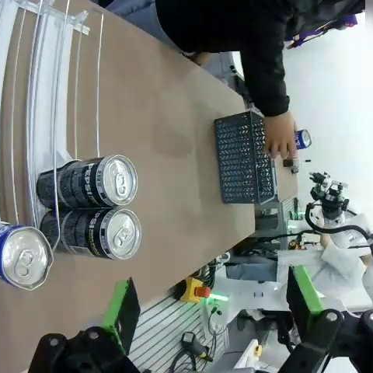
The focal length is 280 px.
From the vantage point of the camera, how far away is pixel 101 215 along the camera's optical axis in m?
0.287

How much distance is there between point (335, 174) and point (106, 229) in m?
4.129

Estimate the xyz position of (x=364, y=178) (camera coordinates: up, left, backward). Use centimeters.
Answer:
(12.7, -255.1, -349.1)

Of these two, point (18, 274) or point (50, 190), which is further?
point (50, 190)

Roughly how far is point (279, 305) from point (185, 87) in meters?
0.785

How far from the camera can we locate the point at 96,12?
0.452 metres

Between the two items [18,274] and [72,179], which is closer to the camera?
[18,274]

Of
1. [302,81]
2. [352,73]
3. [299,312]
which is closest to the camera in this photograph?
[299,312]

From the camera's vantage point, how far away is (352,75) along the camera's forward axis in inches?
133.79

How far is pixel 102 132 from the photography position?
1.548 ft

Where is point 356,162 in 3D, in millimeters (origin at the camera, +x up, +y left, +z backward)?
(351, -2439, -3532)

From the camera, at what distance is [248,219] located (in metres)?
1.111

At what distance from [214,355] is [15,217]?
1.046 meters

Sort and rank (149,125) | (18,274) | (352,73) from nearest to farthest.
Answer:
(18,274)
(149,125)
(352,73)

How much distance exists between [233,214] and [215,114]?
0.348 m

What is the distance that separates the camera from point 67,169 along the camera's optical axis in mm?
310

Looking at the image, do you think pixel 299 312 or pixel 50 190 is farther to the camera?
pixel 50 190

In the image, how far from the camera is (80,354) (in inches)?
3.32

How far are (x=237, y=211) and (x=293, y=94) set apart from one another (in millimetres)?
3569

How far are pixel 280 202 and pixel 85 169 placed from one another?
2463 millimetres

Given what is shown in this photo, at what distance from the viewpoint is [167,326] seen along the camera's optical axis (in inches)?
31.70

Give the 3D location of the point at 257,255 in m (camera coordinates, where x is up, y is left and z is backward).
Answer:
(-0.725, -0.737, -2.818)

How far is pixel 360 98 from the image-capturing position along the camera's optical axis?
133.04 inches
